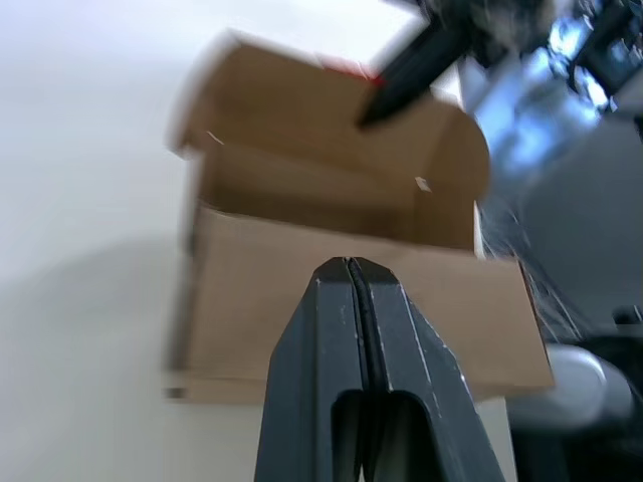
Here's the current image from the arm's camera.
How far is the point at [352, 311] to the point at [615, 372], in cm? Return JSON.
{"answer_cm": 45.7}
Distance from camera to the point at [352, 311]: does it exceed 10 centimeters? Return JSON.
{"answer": false}
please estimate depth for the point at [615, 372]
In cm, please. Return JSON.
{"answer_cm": 39.7}
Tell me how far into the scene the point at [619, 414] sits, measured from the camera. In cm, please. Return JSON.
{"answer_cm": 37.7}
